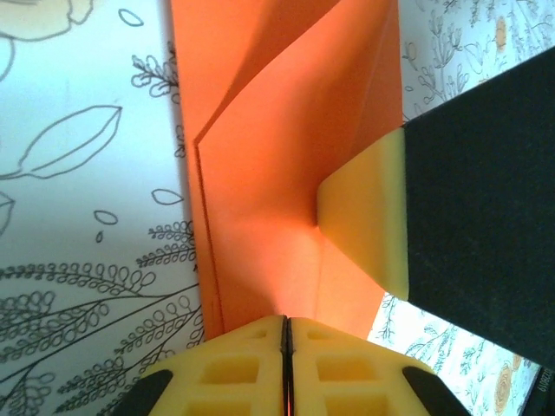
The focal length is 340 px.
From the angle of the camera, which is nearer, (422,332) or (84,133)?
(84,133)

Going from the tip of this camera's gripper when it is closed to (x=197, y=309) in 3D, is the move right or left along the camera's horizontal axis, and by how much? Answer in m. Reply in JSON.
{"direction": "left", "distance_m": 0.022}

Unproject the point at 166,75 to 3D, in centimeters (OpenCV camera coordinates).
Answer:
(-2.5, -2.9, 7.3)

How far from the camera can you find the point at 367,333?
0.126 m

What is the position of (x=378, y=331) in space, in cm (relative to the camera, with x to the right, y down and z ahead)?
(3.9, 4.9, 13.4)

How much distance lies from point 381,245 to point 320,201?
3.2cm

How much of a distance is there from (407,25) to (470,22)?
0.225 feet

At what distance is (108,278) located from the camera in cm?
6.7

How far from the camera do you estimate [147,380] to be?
60 mm

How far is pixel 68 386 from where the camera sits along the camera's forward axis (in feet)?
0.209

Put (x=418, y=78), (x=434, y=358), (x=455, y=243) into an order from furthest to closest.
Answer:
(x=434, y=358) → (x=418, y=78) → (x=455, y=243)

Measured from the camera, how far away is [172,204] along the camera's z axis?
7.5 centimetres

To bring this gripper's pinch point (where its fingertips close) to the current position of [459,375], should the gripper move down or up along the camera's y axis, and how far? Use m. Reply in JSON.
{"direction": "down", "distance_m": 0.061}

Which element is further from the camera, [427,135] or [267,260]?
[267,260]

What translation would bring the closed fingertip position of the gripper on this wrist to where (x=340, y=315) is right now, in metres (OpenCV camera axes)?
(0.019, 0.002, 0.021)

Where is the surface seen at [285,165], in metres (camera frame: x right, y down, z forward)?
(0.001, -0.012, 0.095)

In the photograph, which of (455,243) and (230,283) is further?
(230,283)

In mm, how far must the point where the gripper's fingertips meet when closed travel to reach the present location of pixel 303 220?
32

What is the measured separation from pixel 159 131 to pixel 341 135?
6.1 cm

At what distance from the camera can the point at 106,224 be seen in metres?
0.067

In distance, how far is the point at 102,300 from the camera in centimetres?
6.7

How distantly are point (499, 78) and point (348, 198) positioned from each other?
3.9 cm

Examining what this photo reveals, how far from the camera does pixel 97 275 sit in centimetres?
6.6

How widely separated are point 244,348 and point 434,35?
15.6 centimetres

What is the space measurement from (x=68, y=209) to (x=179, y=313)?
0.033 metres

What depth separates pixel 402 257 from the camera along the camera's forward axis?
0.067 m

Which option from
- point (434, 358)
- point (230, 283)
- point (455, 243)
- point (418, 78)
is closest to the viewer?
point (455, 243)
